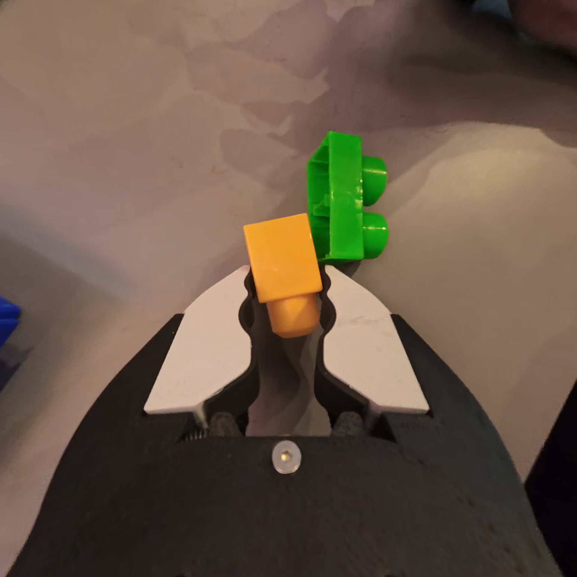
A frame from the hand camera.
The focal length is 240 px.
pixel [13, 111] distance from viewpoint ... 128 mm.
shallower of pixel [559, 357] and pixel [177, 189] ... Pixel [177, 189].
farthest of pixel [430, 112] and pixel [504, 501] ... Pixel [430, 112].
viewer distance to pixel [503, 233] ... 173 mm.
camera depth of pixel [296, 172] ... 152 mm.
est. distance pixel [296, 172] to pixel [559, 357] ... 232 mm.
distance pixel [13, 111] to pixel [504, 501] ... 245 mm.
